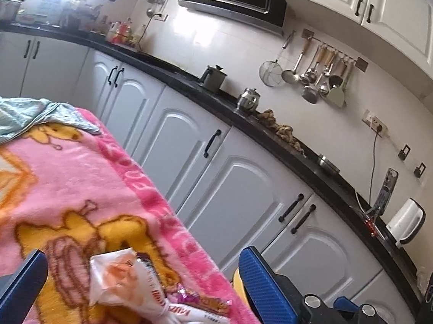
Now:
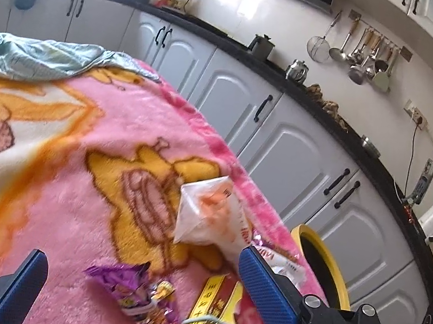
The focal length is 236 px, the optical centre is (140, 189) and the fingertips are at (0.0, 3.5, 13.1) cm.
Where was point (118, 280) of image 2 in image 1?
out of view
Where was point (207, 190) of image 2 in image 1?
[113, 260]
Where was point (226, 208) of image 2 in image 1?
[130, 277]
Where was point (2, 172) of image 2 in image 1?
out of view
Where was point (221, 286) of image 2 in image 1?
out of view
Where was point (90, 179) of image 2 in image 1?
[18, 251]
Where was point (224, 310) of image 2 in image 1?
out of view
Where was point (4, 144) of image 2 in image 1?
out of view
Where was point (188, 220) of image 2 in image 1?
[95, 290]
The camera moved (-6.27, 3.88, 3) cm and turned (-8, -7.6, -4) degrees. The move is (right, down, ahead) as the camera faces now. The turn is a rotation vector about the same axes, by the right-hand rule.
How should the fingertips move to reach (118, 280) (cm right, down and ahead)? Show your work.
In image 1: out of view, so can't triangulate
Depth by eye ≈ 15.1 cm
Right of the camera ≈ -1.5 cm
Down from the camera ≈ 6.2 cm
From the fingertips = (right, down, depth) − fingertips = (-1.5, 6.2, 15.1) − (0.0, 3.5, 13.1) = (-1.5, 2.7, 2.0) cm
If I closed now, would that point be between the fingertips? no
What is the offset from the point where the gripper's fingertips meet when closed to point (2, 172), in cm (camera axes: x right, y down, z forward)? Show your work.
In image 1: out of view, so can't triangulate
Depth by eye ≈ 19.5 cm
Right of the camera ≈ -13.0 cm
Down from the camera ≈ -1.6 cm
From the fingertips = (right, down, depth) − fingertips = (-13.0, -1.6, 19.5) − (0.0, 3.5, 13.1) = (-13.0, -5.1, 6.4) cm
If I closed now, would that point be between the fingertips? no
